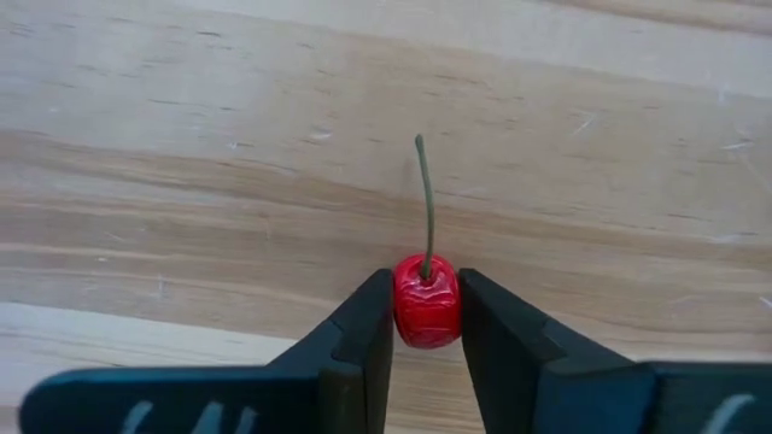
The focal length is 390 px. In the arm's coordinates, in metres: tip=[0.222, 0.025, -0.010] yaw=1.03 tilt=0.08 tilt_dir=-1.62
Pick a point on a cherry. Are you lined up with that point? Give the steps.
Cherry: at (425, 303)
Spot straight below the gripper: (428, 285)
Error right in the image ≈ -0.001 m
Error up in the image ≈ 0.002 m
Image right, in the arm's axes = (cos(yaw), sin(yaw)) = (cos(1.03), sin(1.03)) = (0.515, 0.857)
Image up, in the arm's axes = (-sin(yaw), cos(yaw)) = (-0.857, 0.515)
Move = error right · image right + error up · image up = -0.001 · (0.515, 0.857) + 0.002 · (-0.857, 0.515) = (-0.002, 0.000) m
New position = tip + move = (0.222, 0.025) + (-0.002, 0.000) = (0.220, 0.025) m
Length of the move = √((-0.002)² + 0.000²) = 0.002 m
Lined up (within 0.02 m)? 0.002 < 0.02, so yes
